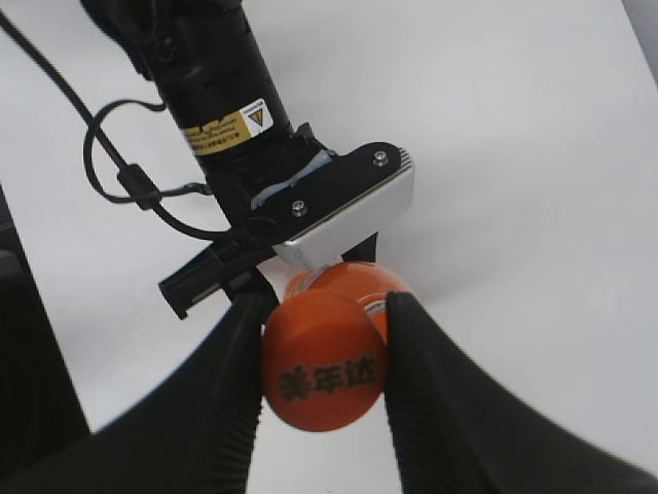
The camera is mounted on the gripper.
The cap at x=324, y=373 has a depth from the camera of 4 in.
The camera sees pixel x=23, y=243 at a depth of 15 in.
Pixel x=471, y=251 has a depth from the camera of 17 in.
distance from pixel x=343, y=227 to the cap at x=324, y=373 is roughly 5 in
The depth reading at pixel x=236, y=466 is 3 in.
